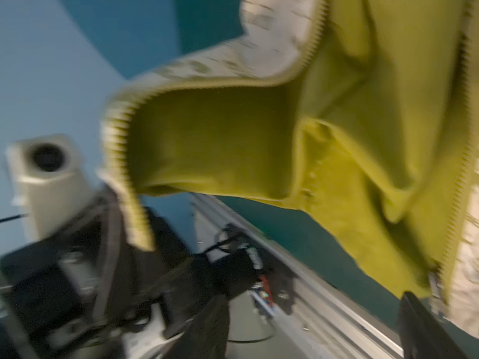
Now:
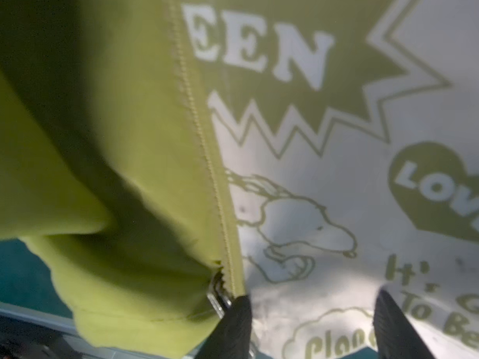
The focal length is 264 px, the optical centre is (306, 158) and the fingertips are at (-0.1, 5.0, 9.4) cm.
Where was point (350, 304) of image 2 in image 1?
out of view
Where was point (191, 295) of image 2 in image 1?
[419, 272]
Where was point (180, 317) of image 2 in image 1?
[413, 279]
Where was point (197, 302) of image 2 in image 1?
[421, 277]
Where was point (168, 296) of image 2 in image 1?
[411, 267]
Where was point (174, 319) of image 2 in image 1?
[411, 279]
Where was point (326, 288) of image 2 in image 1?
out of view
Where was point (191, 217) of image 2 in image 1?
[428, 232]
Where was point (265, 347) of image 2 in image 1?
[452, 318]
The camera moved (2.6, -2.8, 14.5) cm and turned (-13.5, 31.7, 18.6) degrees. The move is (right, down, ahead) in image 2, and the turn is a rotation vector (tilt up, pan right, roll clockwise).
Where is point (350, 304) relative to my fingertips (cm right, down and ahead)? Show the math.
In image 1: out of view, so can't triangulate
Depth: about 9.1 cm
Right of the camera: about 1.5 cm
Down from the camera: about 4.7 cm
Offset = (right, down, depth) - fingertips = (1.5, 4.7, 9.1) - (-0.1, 5.0, 9.4) = (1.6, -0.3, -0.3) cm
Is that point where the fingertips would close? yes
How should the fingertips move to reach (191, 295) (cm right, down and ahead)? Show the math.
In image 1: (419, 272)
Lens distortion: small
With the camera's turn undone = (419, 272) rotated by (13.5, -31.7, -18.6) degrees = (283, 183)
Parallax in y = 183 - 295 = -112 px
Pixels from centre = 183 - 158 = 25 px
Depth = (focal length * move down - pixels from centre * move ahead) / parallax = (264 * (-2.8) - 25 * 14.5) / (-112) = (-739.2 - 362.5) / (-112) = -1101.7 / (-112) = 9.8 cm
Right of the camera: about -4.3 cm
Down from the camera: about 4.8 cm
Offset = (right, down, depth) - fingertips = (-4.3, 4.8, 9.8) - (-0.1, 5.0, 9.4) = (-4.2, -0.2, 0.4) cm
Is that point where the fingertips would close? maybe
